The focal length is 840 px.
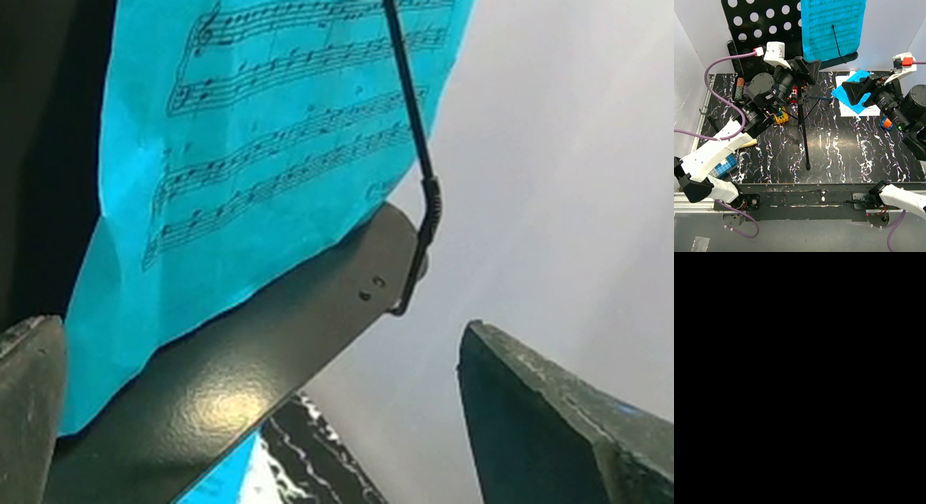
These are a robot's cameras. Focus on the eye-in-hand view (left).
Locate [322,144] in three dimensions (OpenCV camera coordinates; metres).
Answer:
(-0.004, -0.032, 0.253)

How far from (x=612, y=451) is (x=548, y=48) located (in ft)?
2.191

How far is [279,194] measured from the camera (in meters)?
0.240

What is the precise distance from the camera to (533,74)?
0.727 metres

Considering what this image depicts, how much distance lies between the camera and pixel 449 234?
0.812 meters

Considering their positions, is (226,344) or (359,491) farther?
(359,491)

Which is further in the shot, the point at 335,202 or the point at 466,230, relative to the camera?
the point at 466,230

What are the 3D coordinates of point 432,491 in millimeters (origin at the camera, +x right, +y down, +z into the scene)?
(94, 240, 852)

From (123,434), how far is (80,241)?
0.053 m

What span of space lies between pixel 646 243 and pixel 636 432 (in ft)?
1.993

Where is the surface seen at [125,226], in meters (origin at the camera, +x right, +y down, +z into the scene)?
(-0.041, -0.005, 0.161)

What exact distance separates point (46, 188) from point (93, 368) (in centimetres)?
4.6

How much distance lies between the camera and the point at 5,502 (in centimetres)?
11.5

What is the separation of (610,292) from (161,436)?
1.846 feet

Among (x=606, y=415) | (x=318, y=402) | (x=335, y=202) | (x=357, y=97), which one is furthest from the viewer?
(x=318, y=402)

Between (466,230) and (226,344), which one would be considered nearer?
(226,344)

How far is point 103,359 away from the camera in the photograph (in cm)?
17.7

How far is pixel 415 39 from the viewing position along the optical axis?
0.279m

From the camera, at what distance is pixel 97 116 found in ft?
0.494

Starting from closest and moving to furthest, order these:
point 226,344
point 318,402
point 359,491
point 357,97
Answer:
point 226,344, point 357,97, point 359,491, point 318,402

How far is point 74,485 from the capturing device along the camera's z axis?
0.580 feet

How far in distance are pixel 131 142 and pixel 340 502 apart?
0.727 metres

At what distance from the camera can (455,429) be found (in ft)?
2.713
